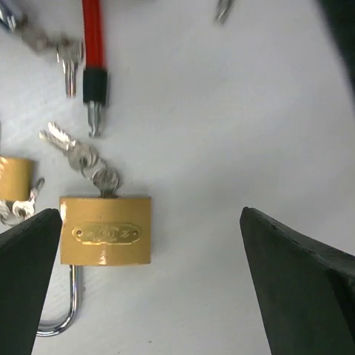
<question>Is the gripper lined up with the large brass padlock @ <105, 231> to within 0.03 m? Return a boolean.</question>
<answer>false</answer>
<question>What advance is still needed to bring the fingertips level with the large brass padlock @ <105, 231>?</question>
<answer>In the gripper's forward direction, the gap from the tips to the large brass padlock @ <105, 231> measures 3 cm.</answer>
